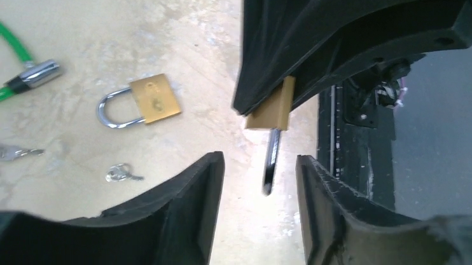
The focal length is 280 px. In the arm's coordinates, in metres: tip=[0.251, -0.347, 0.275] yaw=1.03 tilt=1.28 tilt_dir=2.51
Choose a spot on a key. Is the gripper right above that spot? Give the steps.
Key: pixel (12, 152)
Going straight down, the gripper lands at: (213, 206)
Gap right in the image: about -0.242 m
Gap up in the image: about 0.052 m
Image right, in the arm's axes = (cos(yaw), sin(yaw)) = (cos(1.03), sin(1.03)) = (0.515, 0.857)
Image up, in the arm's axes = (-sin(yaw), cos(yaw)) = (-0.857, 0.515)
Move = gap right * image right + gap up * image up = -0.242 * (0.515, 0.857) + 0.052 * (-0.857, 0.515) = (-0.169, -0.181) m
Target = tip + move = (0.251, -0.347) + (-0.169, -0.181) = (0.082, -0.528) m
Distance to move = sqrt((-0.169)^2 + (-0.181)^2) = 0.248 m
Lined up (within 0.02 m)? 0.248 >= 0.02, so no
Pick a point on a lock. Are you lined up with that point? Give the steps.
Lock: pixel (151, 89)
Going straight down, the gripper lands at: (213, 206)
Gap right in the image: about -0.104 m
Gap up in the image: about 0.152 m
Image right, in the arm's axes = (cos(yaw), sin(yaw)) = (cos(1.03), sin(1.03)) = (0.515, 0.857)
Image up, in the arm's axes = (-sin(yaw), cos(yaw)) = (-0.857, 0.515)
Move = gap right * image right + gap up * image up = -0.104 * (0.515, 0.857) + 0.152 * (-0.857, 0.515) = (-0.184, -0.011) m
Target = tip + move = (0.251, -0.347) + (-0.184, -0.011) = (0.067, -0.358) m
Distance to move = sqrt((-0.184)^2 + (-0.011)^2) = 0.184 m
Lined up (within 0.02 m)? 0.184 >= 0.02, so no
